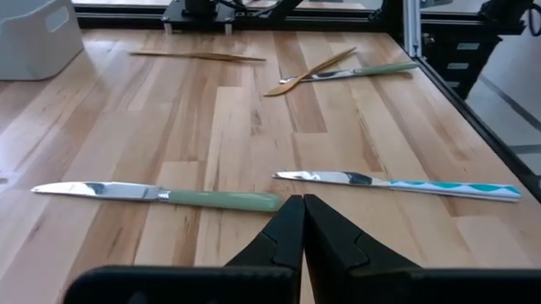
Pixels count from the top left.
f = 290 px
From the viewpoint of this photo, the green-handled knife located at (159, 196) is 25.9 centimeters away.
The depth of the spot at pixel (234, 37) is 52.9 centimeters.
Out of the spot at pixel (132, 123) and the teal-patterned knife located at (399, 183), closest to the camera is the teal-patterned knife located at (399, 183).
Looking through the camera, the spot at pixel (215, 7) is about 55.3 centimeters away.
